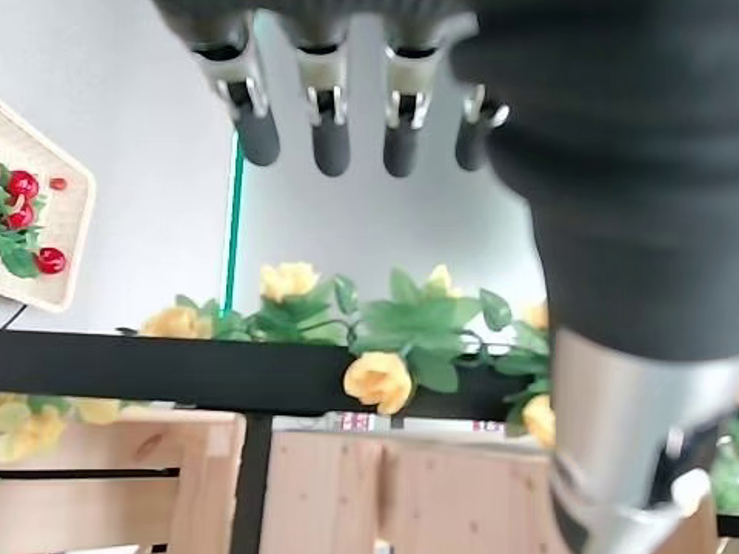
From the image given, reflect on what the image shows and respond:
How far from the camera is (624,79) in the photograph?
0.163 feet

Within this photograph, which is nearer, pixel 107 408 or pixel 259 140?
pixel 259 140

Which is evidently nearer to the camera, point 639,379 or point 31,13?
point 639,379

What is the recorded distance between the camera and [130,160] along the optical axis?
1.331 metres

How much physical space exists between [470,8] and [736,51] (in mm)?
29

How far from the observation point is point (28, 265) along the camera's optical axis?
0.932 m

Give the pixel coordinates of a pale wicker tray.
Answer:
(77, 234)

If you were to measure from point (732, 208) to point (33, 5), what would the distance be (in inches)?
56.48

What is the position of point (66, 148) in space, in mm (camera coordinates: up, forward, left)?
(282, 1150, 672)

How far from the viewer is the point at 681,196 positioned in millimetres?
53

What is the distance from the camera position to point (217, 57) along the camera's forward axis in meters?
0.129

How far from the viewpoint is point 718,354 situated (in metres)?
0.064

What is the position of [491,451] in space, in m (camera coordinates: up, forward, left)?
(-0.063, 0.166, -0.044)

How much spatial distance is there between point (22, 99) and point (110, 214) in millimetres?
281

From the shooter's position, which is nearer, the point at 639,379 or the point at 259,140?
the point at 639,379

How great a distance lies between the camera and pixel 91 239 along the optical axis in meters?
1.167

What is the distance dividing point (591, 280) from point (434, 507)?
0.437 feet

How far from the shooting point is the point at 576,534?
0.308ft
